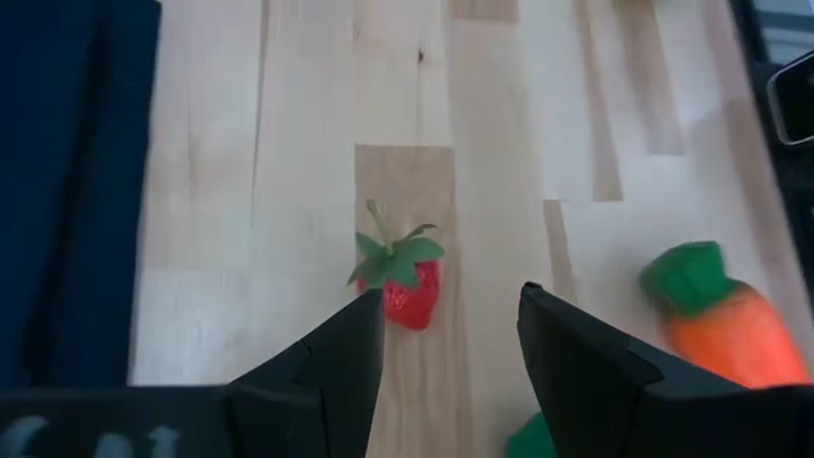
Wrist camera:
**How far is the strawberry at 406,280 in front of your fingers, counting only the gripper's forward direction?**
About 3.6 centimeters.

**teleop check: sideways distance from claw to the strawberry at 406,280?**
1.2 centimeters to the left.

